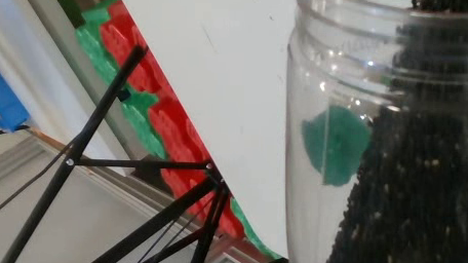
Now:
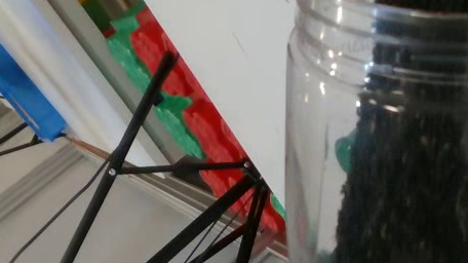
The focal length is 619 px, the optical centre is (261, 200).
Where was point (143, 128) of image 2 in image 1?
[106, 122]
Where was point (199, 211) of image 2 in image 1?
[156, 210]
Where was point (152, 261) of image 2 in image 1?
[105, 256]
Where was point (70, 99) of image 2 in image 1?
[34, 89]
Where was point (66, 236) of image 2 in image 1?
[19, 230]
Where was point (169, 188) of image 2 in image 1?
[128, 187]
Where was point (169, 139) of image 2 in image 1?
[133, 136]
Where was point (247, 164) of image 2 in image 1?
[210, 166]
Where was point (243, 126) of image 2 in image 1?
[207, 125]
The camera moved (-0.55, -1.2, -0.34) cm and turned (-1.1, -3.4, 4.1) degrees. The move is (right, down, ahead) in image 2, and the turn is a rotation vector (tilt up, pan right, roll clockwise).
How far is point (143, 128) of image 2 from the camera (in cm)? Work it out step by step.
Match in image 1: (106, 122)
Lens distortion: small
Corrected for the turn = (106, 122) rotated by (1.1, 3.4, -4.1) degrees = (139, 121)
Shift in y = 121 - 128 = -7 px, too small to triangulate
Depth ≈ 126.4 cm
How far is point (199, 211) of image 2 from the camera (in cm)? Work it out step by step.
Match in image 1: (156, 210)
Lens distortion: small
Corrected for the turn = (156, 210) rotated by (1.1, 3.4, -4.1) degrees = (194, 204)
Shift in y = 204 - 211 = -7 px, too small to triangulate
Depth ≈ 148.0 cm
